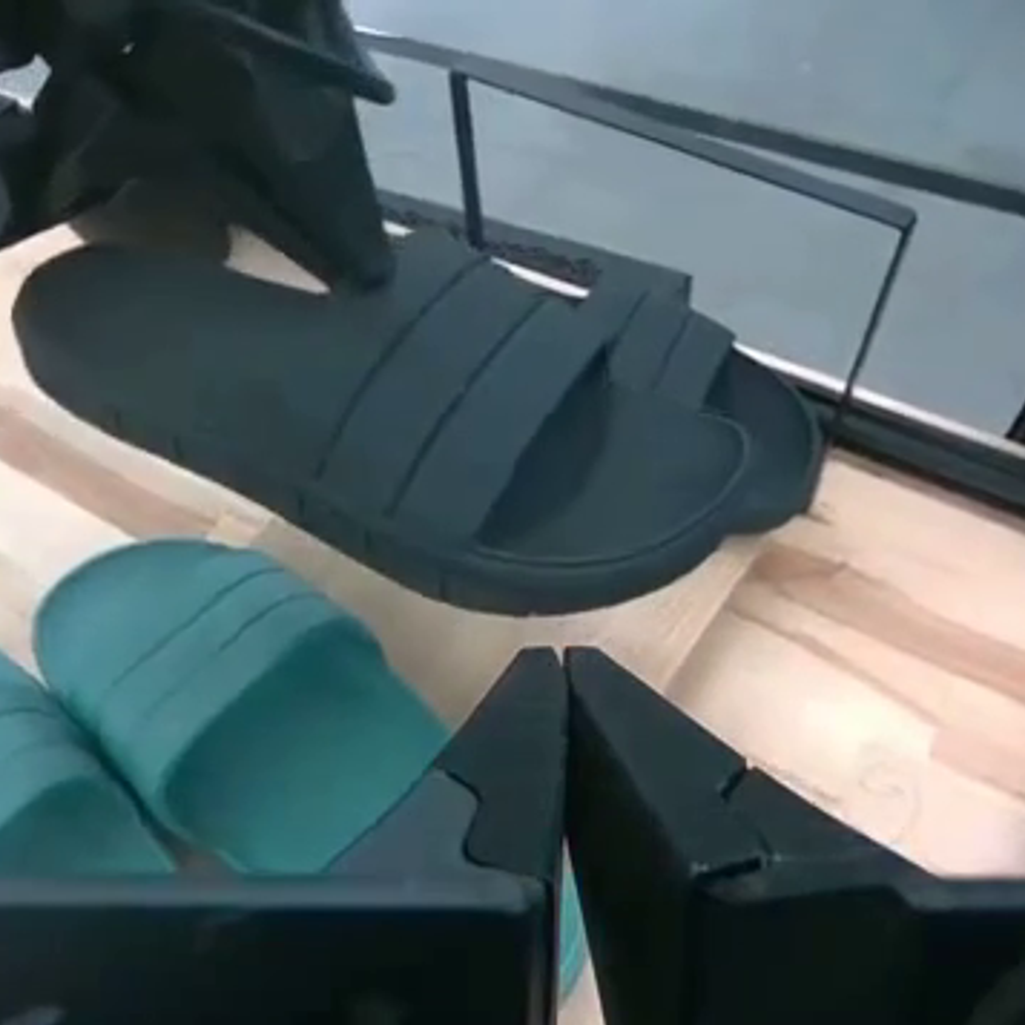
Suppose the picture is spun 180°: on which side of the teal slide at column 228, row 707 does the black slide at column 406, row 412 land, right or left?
Left
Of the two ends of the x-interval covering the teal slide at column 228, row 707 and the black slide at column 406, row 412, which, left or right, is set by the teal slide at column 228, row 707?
Left
